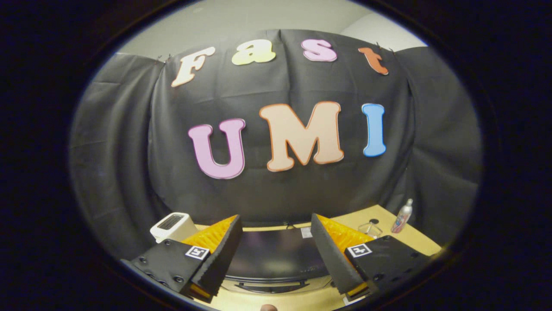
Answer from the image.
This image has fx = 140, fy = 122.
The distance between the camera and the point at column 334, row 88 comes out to 21.6 inches.
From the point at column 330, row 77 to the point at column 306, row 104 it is 9.1 inches.
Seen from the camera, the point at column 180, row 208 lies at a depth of 25.6 inches.
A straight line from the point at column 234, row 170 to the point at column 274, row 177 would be 7.2 inches long.
